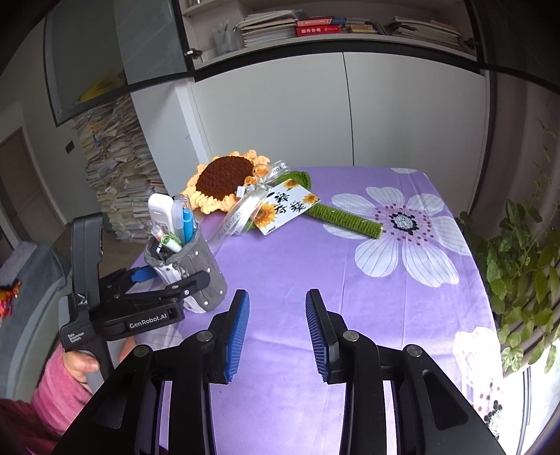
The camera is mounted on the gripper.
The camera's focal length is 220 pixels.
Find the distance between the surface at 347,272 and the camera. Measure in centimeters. 26 centimeters
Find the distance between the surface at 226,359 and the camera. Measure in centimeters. 7 centimeters
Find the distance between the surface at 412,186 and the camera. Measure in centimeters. 38 centimeters
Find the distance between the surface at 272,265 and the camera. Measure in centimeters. 30 centimeters
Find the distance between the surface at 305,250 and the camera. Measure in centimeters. 31 centimeters
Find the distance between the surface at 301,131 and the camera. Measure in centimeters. 64 centimeters
